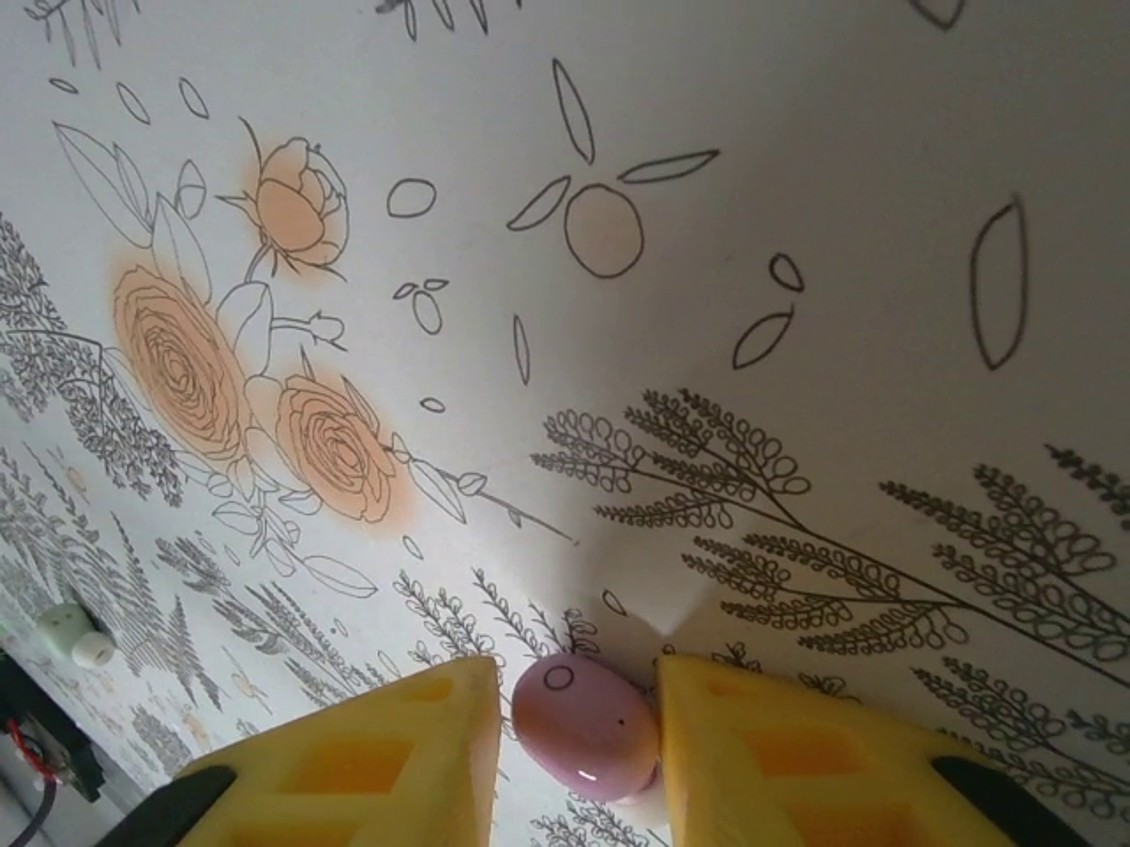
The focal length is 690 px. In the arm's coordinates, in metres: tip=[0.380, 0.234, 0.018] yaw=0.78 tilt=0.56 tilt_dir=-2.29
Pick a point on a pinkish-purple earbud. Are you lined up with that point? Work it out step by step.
Pinkish-purple earbud: at (583, 724)
Going straight down, the gripper lands at: (578, 685)
Gap right in the image ≈ 0.003 m
Gap up in the image ≈ -0.003 m
Image right, in the arm's axes = (cos(yaw), sin(yaw)) = (cos(0.78), sin(0.78)) = (0.711, 0.703)
Image up, in the arm's axes = (-sin(yaw), cos(yaw)) = (-0.703, 0.711)
Move = gap right · image right + gap up · image up = 0.003 · (0.711, 0.703) + (-0.003) · (-0.703, 0.711) = (0.004, 0.000) m
New position = tip + move = (0.380, 0.234) + (0.004, 0.000) = (0.384, 0.234) m
Distance to move = √(0.004² + 0.000²) = 0.004 m
Lined up (within 0.02 m)? 0.004 < 0.02, so yes
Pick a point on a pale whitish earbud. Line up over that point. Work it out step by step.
Pale whitish earbud: at (75, 637)
Going straight down, the gripper lands at: (578, 685)
Gap right in the image ≈ -0.210 m
Gap up in the image ≈ -0.100 m (measured parallel to the ground, though from here the point appears above the landing spot)
Image right, in the arm's axes = (cos(yaw), sin(yaw)) = (cos(0.78), sin(0.78)) = (0.711, 0.703)
Image up, in the arm's axes = (-sin(yaw), cos(yaw)) = (-0.703, 0.711)
Move = gap right · image right + gap up · image up = -0.210 · (0.711, 0.703) + (-0.100) · (-0.703, 0.711) = (-0.079, -0.219) m
New position = tip + move = (0.380, 0.234) + (-0.079, -0.219) = (0.301, 0.015) m
Distance to move = √((-0.079)² + (-0.219)²) = 0.233 m
Lined up already (within 0.02 m)? 0.233 ≥ 0.02, so no
